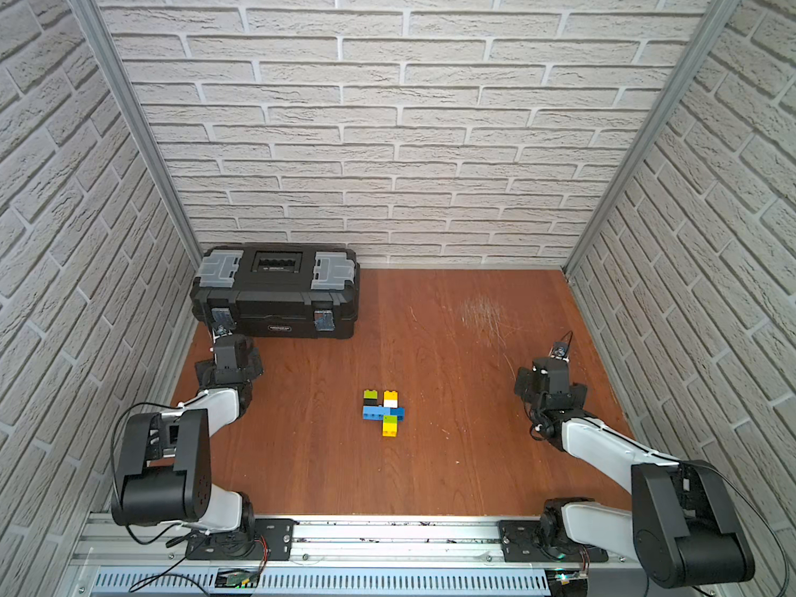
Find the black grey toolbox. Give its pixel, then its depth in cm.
(239, 291), 92.1 cm
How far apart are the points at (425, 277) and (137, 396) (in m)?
0.845
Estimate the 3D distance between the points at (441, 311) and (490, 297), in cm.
16.0
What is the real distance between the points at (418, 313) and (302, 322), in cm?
34.5
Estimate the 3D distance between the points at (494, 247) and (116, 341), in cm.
105.3
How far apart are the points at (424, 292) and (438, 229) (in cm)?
19.6
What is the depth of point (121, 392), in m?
0.870
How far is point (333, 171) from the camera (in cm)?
102.1
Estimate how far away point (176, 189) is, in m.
1.049
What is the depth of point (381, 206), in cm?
111.0
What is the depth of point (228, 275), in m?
0.957
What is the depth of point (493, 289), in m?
1.188
